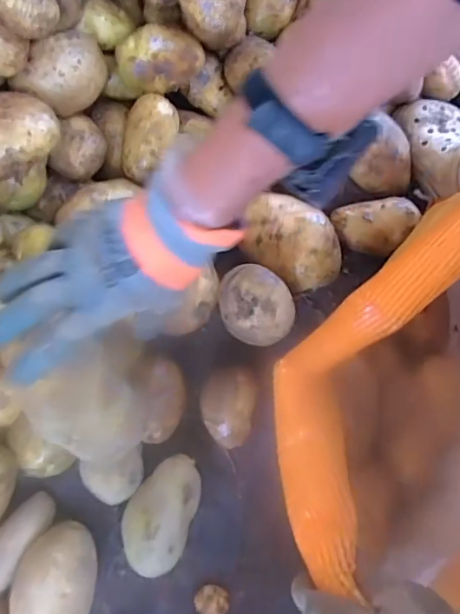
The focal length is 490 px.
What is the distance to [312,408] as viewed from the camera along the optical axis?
1.157ft

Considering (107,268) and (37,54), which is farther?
(37,54)

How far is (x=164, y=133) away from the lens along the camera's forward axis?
1.651 ft

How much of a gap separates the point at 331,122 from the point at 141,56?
30.2 cm

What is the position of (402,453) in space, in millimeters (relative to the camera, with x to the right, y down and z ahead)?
(157, 125, 485)

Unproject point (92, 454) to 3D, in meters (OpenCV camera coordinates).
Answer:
(-0.113, 0.114, 0.438)

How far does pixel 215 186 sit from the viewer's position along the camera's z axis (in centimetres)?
29.0

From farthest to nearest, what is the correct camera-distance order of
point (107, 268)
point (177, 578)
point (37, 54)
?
point (177, 578) > point (37, 54) > point (107, 268)

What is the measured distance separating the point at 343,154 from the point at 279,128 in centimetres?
5.8

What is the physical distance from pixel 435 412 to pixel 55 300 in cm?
36.3

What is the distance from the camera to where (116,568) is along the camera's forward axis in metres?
0.51

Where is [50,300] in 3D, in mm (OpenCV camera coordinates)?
(-123, -8, 343)

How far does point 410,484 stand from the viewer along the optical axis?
19.09 inches

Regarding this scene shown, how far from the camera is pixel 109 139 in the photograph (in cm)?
54.6

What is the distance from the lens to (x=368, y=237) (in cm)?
52.5

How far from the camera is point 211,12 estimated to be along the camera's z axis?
0.44 meters

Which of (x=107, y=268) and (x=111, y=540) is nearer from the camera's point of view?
(x=107, y=268)

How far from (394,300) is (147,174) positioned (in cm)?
29.8

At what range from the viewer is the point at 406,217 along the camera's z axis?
519 millimetres

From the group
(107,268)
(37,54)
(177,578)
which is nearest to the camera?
(107,268)

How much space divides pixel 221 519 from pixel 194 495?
0.04 metres

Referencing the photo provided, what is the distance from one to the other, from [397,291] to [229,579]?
0.999 ft
